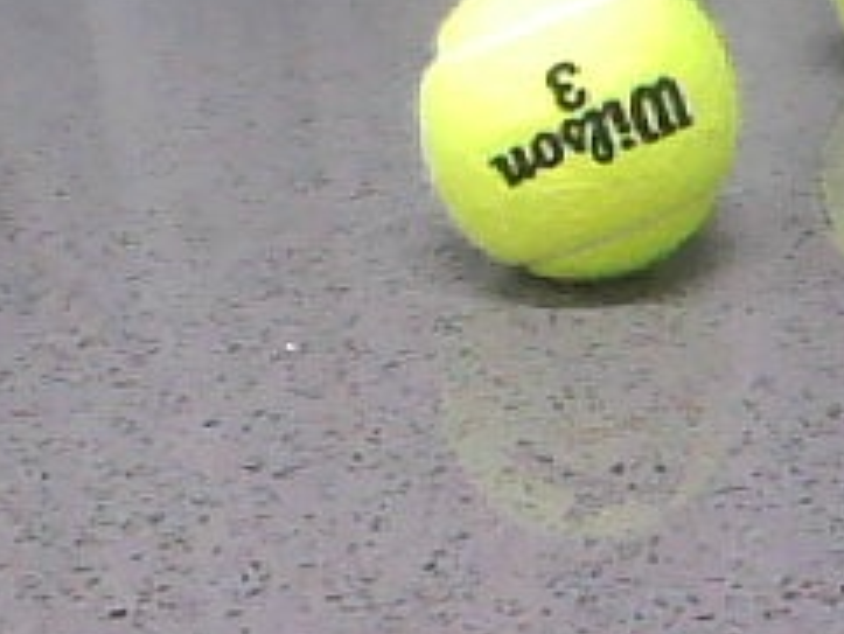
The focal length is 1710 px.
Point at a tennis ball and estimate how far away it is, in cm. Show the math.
Position in the image: (579, 89)
Edges: (431, 62), (725, 166)
Span in the image = √((725 − 431)² + (166 − 62)²) = 312 px
Actual span ≈ 6.5 cm
Depth = focal length × actual span / span in the image = 1710 × 6.5 / 312 = 35.6 cm
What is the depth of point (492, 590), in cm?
26.8
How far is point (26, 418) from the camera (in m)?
0.328
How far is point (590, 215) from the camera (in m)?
0.352
